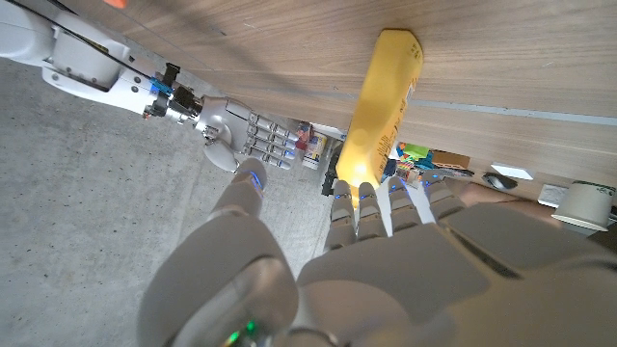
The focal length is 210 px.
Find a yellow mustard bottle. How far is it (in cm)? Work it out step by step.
Location: (381, 106)
Opposite edges: (353, 111), (399, 126)
Span in pixels = sqrt((399 - 353)^2 + (126 - 111)^2) = 48 px
Physical span ≈ 5.4 cm
Depth = focal length * physical span / span in pixels = 210 * 5.4 / 48 = 23.6 cm
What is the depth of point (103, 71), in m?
0.277
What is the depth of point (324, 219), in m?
1.843
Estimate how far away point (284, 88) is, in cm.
54.4
